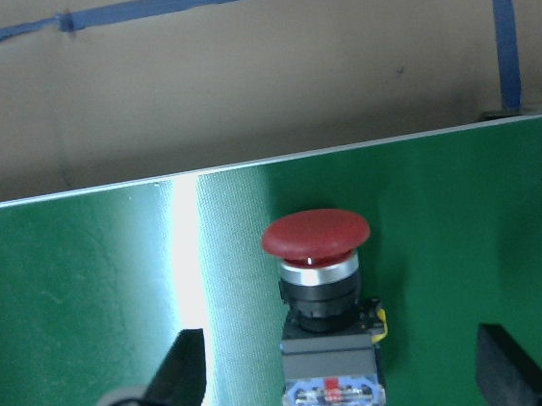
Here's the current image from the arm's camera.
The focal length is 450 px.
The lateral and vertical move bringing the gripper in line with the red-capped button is 0.7 centimeters left and 3.5 centimeters up.
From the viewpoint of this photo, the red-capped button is 16.1 centimeters away.
